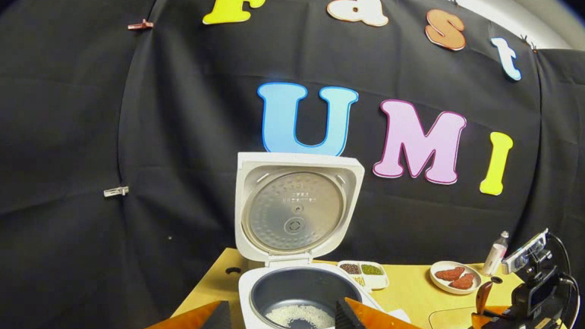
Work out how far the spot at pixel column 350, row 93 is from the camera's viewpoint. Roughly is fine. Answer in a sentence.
The distance between the lens and the spot at pixel column 350, row 93 is 77 cm.

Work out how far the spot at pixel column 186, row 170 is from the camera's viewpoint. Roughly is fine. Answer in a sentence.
The distance between the lens and the spot at pixel column 186, row 170 is 79 cm.

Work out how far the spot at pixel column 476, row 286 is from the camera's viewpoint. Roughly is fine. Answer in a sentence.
The distance between the lens and the spot at pixel column 476, row 286 is 53 cm.

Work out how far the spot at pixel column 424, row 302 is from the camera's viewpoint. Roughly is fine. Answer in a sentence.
The distance between the lens and the spot at pixel column 424, row 302 is 51 cm.

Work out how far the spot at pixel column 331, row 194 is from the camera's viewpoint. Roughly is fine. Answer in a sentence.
The distance between the lens and the spot at pixel column 331, row 194 is 46 cm.

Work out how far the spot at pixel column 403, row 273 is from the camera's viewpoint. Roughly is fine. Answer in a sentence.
The distance between the lens and the spot at pixel column 403, row 273 is 69 cm.

